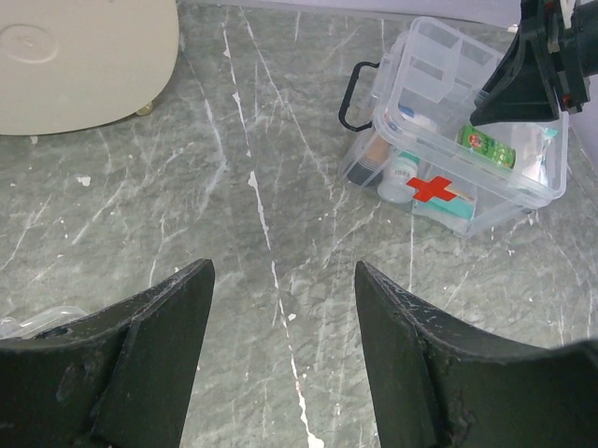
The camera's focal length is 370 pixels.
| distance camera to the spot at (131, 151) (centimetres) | 40.5 |
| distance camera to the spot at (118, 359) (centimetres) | 7.8 |
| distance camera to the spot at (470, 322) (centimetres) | 44.9 |
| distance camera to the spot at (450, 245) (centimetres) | 48.1 |
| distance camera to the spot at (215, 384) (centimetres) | 34.6 |
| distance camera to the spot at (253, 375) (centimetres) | 35.8 |
